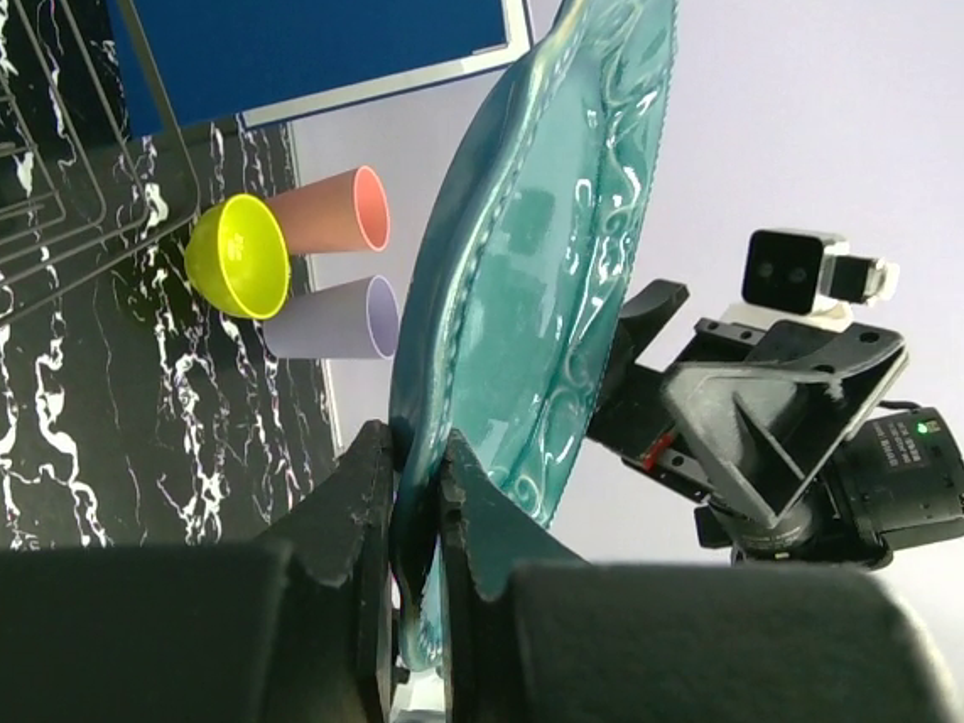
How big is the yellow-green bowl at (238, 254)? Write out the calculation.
Actual size: about 11.0 cm
Opposite edges: (211, 207), (267, 318)
Size in pixels = sqrt((267 - 211)^2 + (318 - 207)^2) = 124 px
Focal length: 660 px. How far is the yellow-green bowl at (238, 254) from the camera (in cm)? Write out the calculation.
Depth = focal length * actual size / size in pixels = 660 * 11.0 / 124 = 58.5 cm
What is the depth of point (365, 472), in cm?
10.4
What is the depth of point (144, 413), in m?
0.519
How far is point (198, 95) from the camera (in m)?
0.515
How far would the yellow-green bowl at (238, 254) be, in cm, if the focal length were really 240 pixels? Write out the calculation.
Depth = focal length * actual size / size in pixels = 240 * 11.0 / 124 = 21.3 cm
